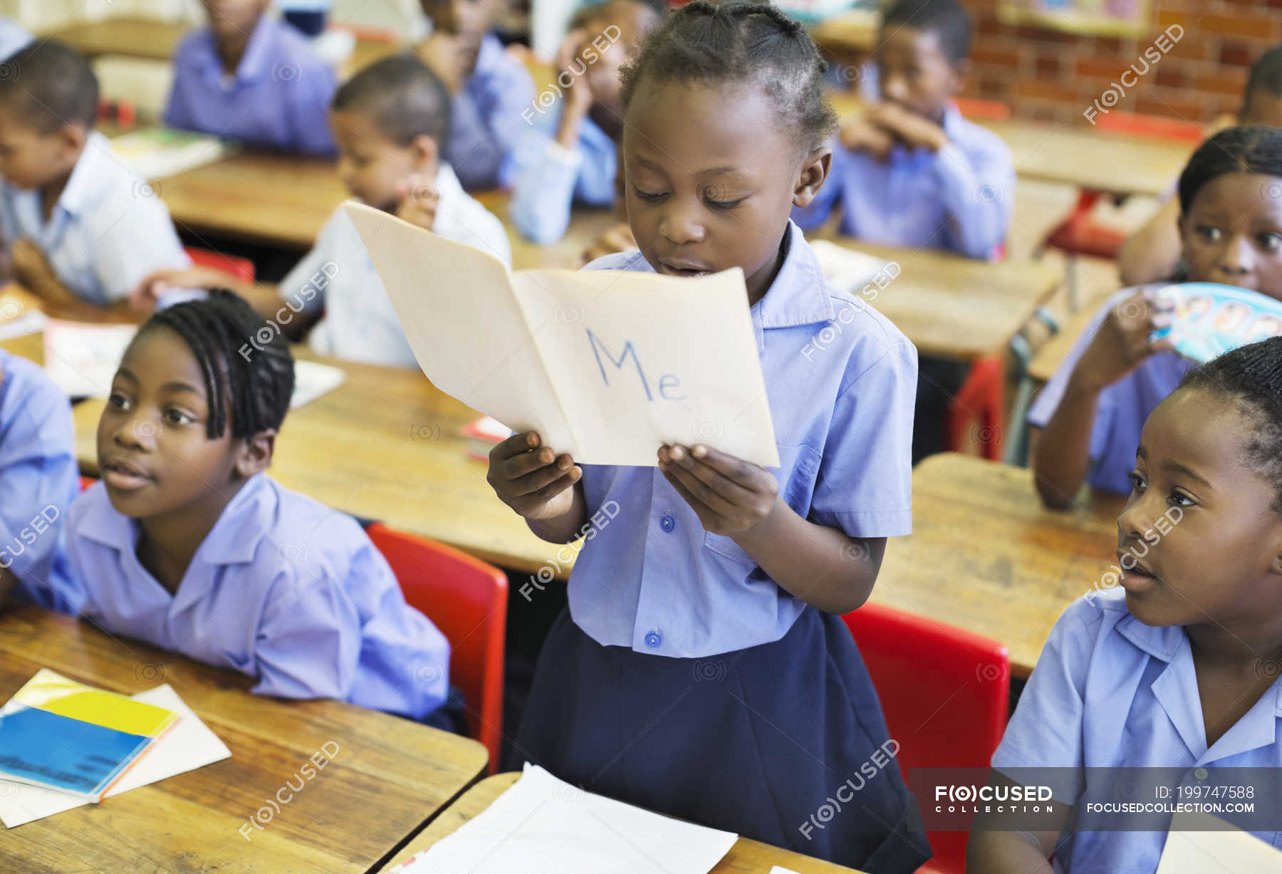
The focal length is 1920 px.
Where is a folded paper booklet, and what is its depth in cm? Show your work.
Pixel: (580, 349)
Edges: (384, 283), (768, 410)
Apparent size = √((768 - 384)² + (410 - 283)²) = 404 px
Actual size ≈ 30.9 cm
Distance from the camera = focal length · actual size / apparent size = 1920 · 30.9 / 404 = 146.9 cm
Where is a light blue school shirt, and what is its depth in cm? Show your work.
Pixel: (815, 476)
Edges: (619, 644), (884, 318)
Apparent size = √((884 - 619)² + (644 - 318)²) = 420 px
Actual size ≈ 36.1 cm
Distance from the camera = focal length · actual size / apparent size = 1920 · 36.1 / 420 = 165.0 cm
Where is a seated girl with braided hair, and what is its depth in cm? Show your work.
Pixel: (236, 532)
Edges: (117, 370), (440, 724)
Apparent size = √((440 - 117)² + (724 - 370)²) = 479 px
Actual size ≈ 49.4 cm
Distance from the camera = focal length · actual size / apparent size = 1920 · 49.4 / 479 = 198.0 cm
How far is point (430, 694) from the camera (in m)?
2.049
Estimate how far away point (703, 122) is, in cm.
151.0
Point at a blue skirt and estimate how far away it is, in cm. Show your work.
Pixel: (732, 742)
Edges: (532, 689), (913, 800)
Apparent size = √((913 - 532)² + (800 - 689)²) = 397 px
Actual size ≈ 36.1 cm
Distance from the camera = focal length · actual size / apparent size = 1920 · 36.1 / 397 = 174.6 cm
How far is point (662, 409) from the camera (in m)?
1.462
